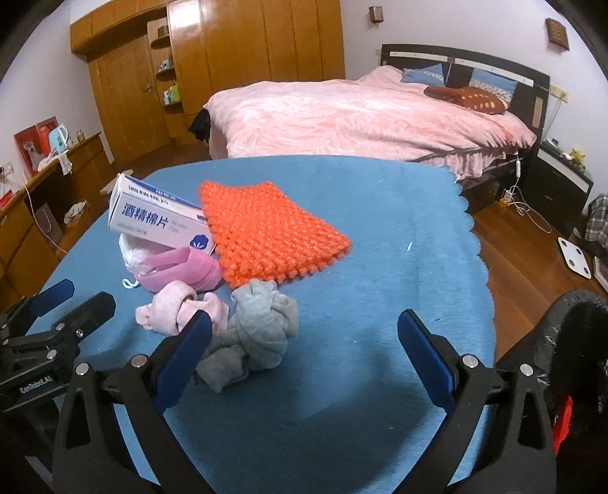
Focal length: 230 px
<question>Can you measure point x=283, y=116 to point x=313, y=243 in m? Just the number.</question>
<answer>0.47</answer>
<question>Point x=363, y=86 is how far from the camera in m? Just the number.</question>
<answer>1.27</answer>
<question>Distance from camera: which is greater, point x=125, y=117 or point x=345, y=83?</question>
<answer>point x=125, y=117</answer>
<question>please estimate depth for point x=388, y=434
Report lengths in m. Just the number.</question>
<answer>0.09</answer>
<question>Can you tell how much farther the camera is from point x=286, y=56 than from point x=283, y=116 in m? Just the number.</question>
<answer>1.73</answer>
